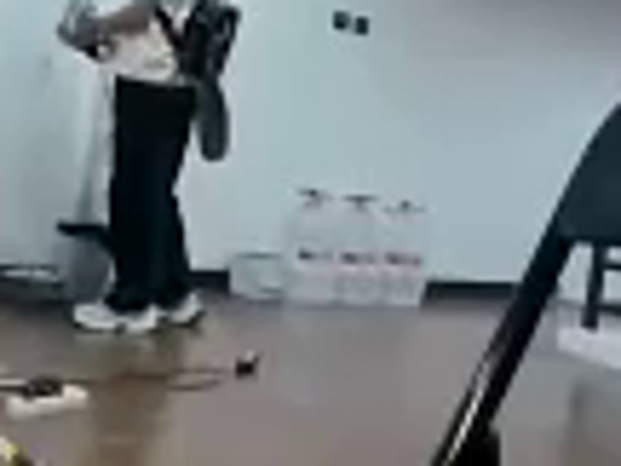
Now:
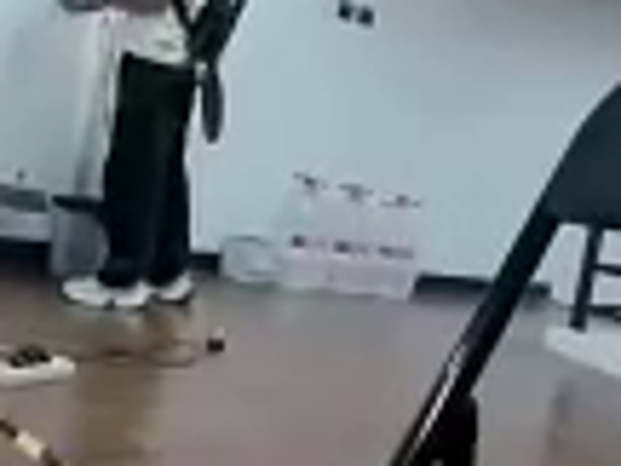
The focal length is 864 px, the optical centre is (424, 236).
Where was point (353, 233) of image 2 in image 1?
[360, 243]
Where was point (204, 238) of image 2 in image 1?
[207, 257]
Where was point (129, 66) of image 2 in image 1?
[123, 88]
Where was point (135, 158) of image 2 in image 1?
[135, 180]
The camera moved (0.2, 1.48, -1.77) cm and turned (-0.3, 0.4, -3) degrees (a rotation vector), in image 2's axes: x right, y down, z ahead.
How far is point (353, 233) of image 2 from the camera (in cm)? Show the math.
Match in image 1: (360, 243)
Lens distortion: small
Without the rotation = (360, 243) rotated by (0.3, -0.4, 3) degrees = (354, 235)
Disparity in y = 235 - 233 = 2 px, too small to triangulate
Depth ≈ 414.8 cm
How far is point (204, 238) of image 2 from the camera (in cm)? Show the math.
Match in image 1: (207, 257)
Lens distortion: small
Without the rotation = (207, 257) rotated by (0.3, -0.4, 3) degrees = (200, 241)
Disparity in x = 200 - 204 = -4 px, too small to triangulate
Depth ≈ 383.2 cm
